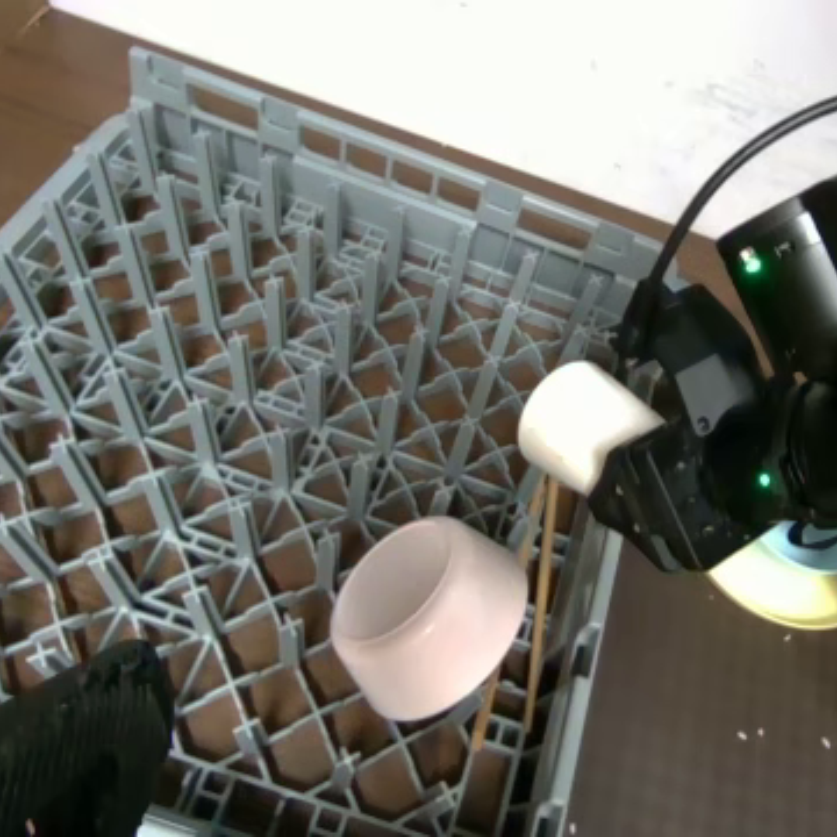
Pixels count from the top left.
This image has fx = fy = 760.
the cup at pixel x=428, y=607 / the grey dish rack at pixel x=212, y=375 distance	27.9 cm
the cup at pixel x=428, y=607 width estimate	10.7 cm
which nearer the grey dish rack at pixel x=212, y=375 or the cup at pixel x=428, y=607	the cup
